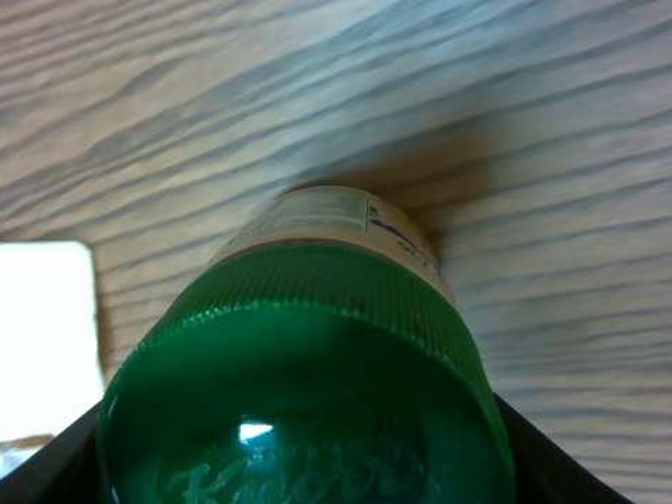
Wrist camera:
> Please identify which of the surface at (171, 199) and the surface at (135, 374) is nearest the camera.
the surface at (135, 374)
> What distance separates the surface at (452, 100) from the camera?
around 12.9 centimeters
> From the camera's point of view, is the surface at (150, 346) more than 10 centimeters away? (Y/N)
N
> At what distance from the camera does the surface at (41, 216) appear?
around 16.5 centimeters
> Judge whether the surface at (30, 97) lies more than 20 centimeters away from the camera. (Y/N)
N
> Range to the surface at (660, 409)?
around 14.6 centimeters
